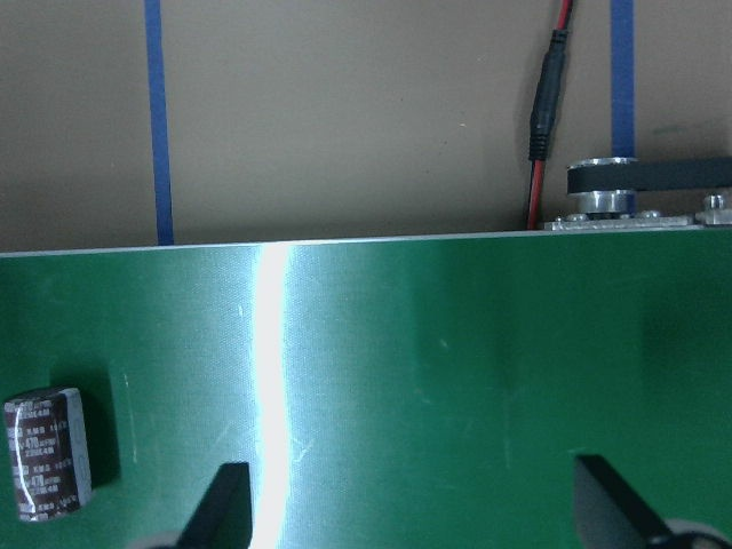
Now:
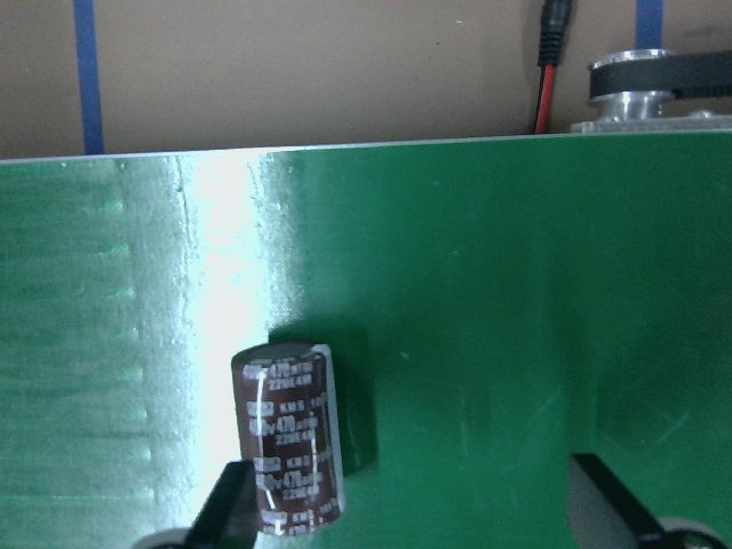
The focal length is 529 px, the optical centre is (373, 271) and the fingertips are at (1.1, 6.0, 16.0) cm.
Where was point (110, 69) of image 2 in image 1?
[179, 165]
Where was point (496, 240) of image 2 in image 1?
[479, 316]
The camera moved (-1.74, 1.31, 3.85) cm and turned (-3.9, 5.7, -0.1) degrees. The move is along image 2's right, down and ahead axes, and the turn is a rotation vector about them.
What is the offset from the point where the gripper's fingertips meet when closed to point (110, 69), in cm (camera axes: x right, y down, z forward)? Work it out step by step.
In image 1: (179, 165)
Lens distortion: small
Without the rotation = (179, 165) rotated by (3.9, -5.7, 0.1) degrees = (113, 121)
Disparity in y = 121 - 69 = 52 px
Pixels from centre = 121 - 271 = -150 px
Depth = (focal length * move down - pixels from centre * move ahead) / disparity = (529 * 1.31 - (-150) * 3.85) / 52 = (692.99 - (-577.5)) / 52 = 1270.49 / 52 = 24.4 cm
Right of the camera = (x - centre x) * depth / focal length = (110 - 373) * 24.4 / 529 = -12.1 cm
Down from the camera = (y - centre y) * depth / focal length = (69 - 271) * 24.4 / 529 = -9.3 cm
Offset = (right, down, depth) - fingertips = (-12.1, -9.3, 24.4) - (1.1, 6.0, 16.0) = (-13.2, -15.3, 8.4) cm
Between the fingers? no
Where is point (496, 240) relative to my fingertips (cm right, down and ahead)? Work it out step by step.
In image 1: (479, 316)
Lens distortion: small
Without the rotation = (479, 316) rotated by (3.9, -5.7, 0.1) degrees = (425, 280)
Disparity in x = 425 - 496 = -71 px
Pixels from centre = 425 - 373 = 52 px
Depth = (focal length * move right - pixels from centre * move ahead) / disparity = (529 * (-1.74) - 52 * 3.85) / (-71) = (-920.46 - 200.2) / (-71) = -1120.66 / (-71) = 15.8 cm
Right of the camera = (x - centre x) * depth / focal length = (496 - 373) * 15.8 / 529 = 3.7 cm
Down from the camera = (y - centre y) * depth / focal length = (240 - 271) * 15.8 / 529 = -0.9 cm
Offset = (right, down, depth) - fingertips = (3.7, -0.9, 15.8) - (1.1, 6.0, 16.0) = (2.6, -6.9, -0.2) cm
Between the fingers? no
